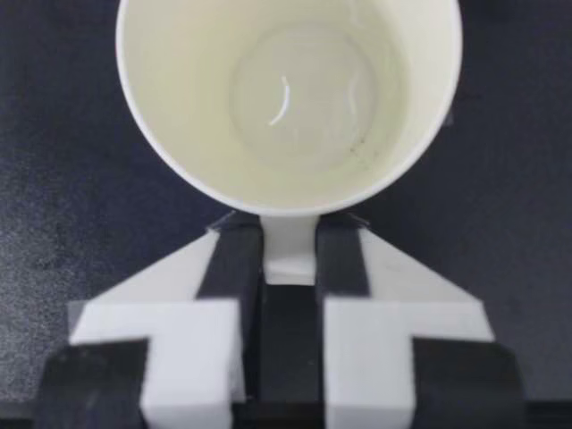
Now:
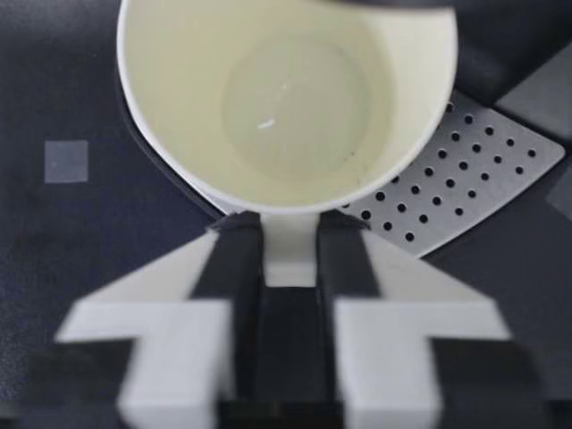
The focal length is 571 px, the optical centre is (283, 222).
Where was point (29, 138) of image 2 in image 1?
out of view
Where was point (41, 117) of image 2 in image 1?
out of view
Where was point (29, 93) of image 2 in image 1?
out of view
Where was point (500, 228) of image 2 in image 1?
out of view
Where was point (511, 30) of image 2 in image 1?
out of view
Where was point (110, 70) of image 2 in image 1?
out of view
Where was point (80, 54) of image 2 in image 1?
out of view
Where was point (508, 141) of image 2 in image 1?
out of view
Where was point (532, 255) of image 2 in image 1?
out of view
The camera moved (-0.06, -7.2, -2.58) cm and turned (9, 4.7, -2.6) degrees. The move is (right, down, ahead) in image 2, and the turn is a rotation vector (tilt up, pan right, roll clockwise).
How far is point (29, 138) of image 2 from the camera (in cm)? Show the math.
In image 1: out of view, so can't triangulate
Depth ≈ 25.2 cm
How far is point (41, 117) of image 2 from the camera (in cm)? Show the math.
In image 1: out of view, so can't triangulate
Depth ≈ 25.3 cm
